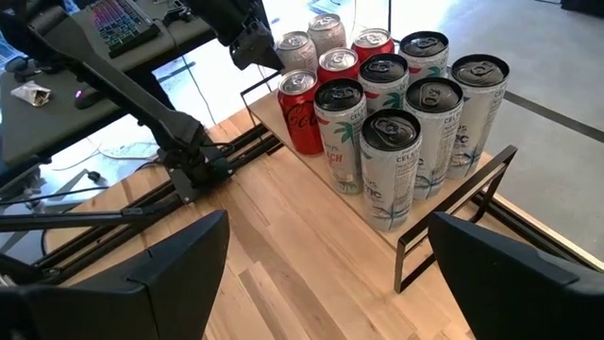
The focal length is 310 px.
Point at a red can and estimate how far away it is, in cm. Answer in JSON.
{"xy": [298, 84], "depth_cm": 41.2}
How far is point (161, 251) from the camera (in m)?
0.072
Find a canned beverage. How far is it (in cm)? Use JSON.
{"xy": [341, 102], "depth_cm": 32.4}
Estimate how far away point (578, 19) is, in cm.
218.3
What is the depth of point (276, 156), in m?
0.708
